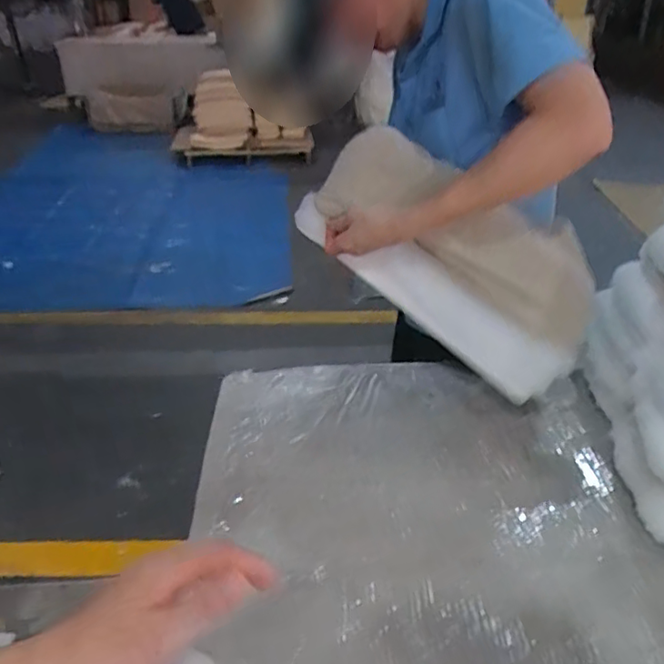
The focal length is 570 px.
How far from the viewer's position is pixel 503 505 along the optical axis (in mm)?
810

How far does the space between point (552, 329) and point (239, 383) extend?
0.549 meters

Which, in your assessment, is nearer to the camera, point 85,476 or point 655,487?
point 655,487

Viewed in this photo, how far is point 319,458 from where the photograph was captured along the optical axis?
2.882 feet

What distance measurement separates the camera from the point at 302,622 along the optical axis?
0.658 metres

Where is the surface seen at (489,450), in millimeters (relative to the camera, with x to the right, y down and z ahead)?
(247, 186, 899)

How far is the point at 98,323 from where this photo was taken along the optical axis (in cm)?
252.9

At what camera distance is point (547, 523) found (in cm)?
77.9

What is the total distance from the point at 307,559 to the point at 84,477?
1.314 m

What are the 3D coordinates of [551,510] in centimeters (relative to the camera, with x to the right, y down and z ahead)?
(30.6, 24.9, 79.9)

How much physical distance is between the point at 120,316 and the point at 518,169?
2.243 m

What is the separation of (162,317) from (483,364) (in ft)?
6.541

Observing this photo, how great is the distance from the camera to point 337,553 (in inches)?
30.13

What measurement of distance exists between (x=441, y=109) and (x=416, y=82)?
8.1 cm

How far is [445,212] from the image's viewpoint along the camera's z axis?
77.6 centimetres

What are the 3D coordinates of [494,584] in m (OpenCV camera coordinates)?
(0.198, 0.308, 0.700)

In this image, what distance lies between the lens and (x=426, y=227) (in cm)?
79.9

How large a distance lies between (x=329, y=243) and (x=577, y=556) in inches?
21.36

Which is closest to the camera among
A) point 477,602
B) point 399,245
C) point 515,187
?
point 477,602

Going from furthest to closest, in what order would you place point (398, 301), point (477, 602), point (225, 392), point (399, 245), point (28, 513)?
point (28, 513), point (225, 392), point (398, 301), point (399, 245), point (477, 602)

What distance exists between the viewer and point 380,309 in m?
2.648

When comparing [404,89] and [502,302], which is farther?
[404,89]
